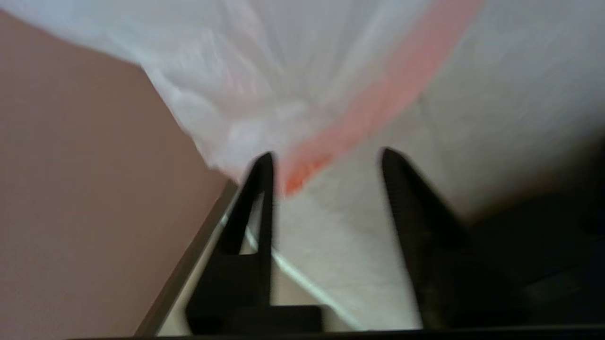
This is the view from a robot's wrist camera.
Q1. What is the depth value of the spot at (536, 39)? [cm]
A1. 32.6 centimetres

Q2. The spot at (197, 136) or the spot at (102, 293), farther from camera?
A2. the spot at (197, 136)

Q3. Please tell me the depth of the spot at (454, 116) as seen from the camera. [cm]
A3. 40.9 centimetres

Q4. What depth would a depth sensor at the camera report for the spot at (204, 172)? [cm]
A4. 44.9 centimetres

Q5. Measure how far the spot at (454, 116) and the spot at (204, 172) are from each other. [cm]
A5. 35.2 centimetres

